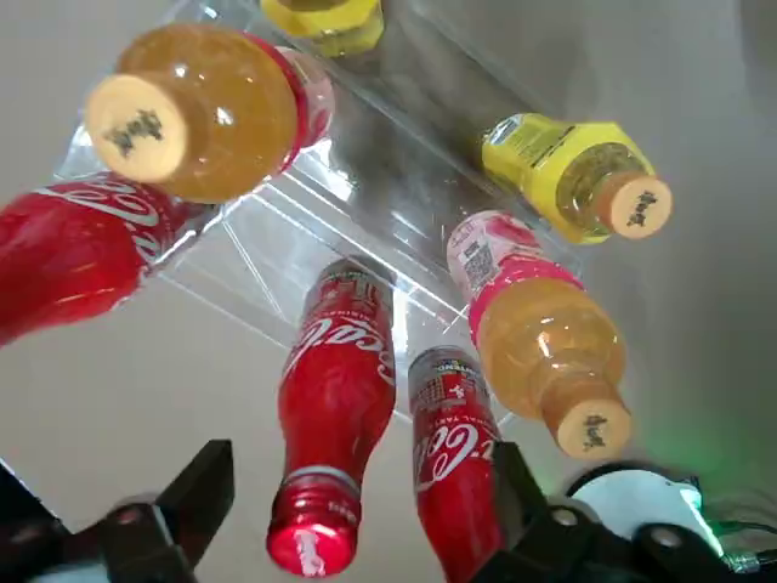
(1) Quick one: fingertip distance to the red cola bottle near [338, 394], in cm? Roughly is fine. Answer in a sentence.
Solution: The Euclidean distance from the gripper fingertips to the red cola bottle near [338, 394] is 3 centimeters.
